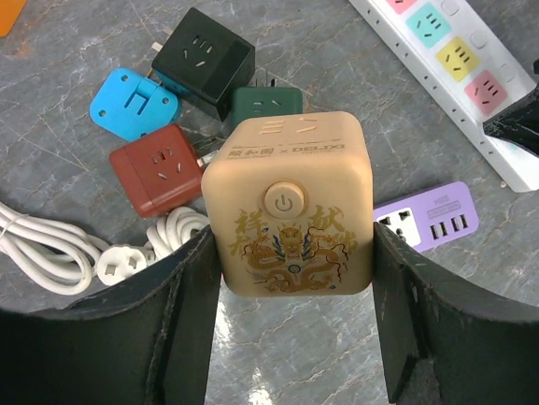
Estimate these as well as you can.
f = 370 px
Which piece, right or left, would the purple power strip @ [435, 216] land in if the picture were sliced top to bottom at a point between the dark green cube adapter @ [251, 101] and the purple power strip @ [435, 216]?
Right.
If y increases upward from the bottom of the image, is the y of the dark green cube adapter minus the y of the beige cube plug positive or negative?
Positive.
Sliding the camera sideways to centre the white power strip @ [406, 0], which way should it move, right or left?
Right.
In a Ken Burns effect going from the white power strip @ [406, 0] to the beige cube plug, does the view drift left or right?
Left.
Which way does the purple power strip @ [435, 216] travel if it's shoved inward, toward the photo's middle, right or left?
Left.
First claim: the white power strip @ [406, 0] is closer to the camera than the beige cube plug. Second claim: the beige cube plug is closer to the camera than the white power strip @ [406, 0]. Which should be rejected, the first claim or the second claim?
The first claim.
